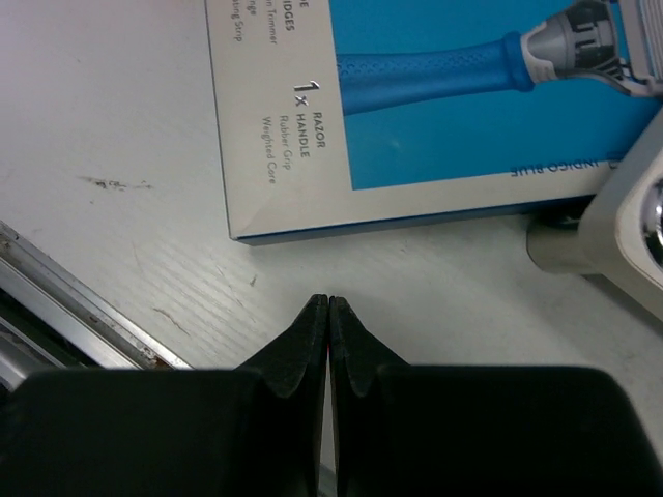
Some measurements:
the blue-and-white box seen at (414, 114) camera depth	133 mm.
viewer distance to the surface at (506, 91)	133 mm.
range to the surface at (136, 152)	165 mm.
distance from camera to the surface at (240, 208)	134 mm.
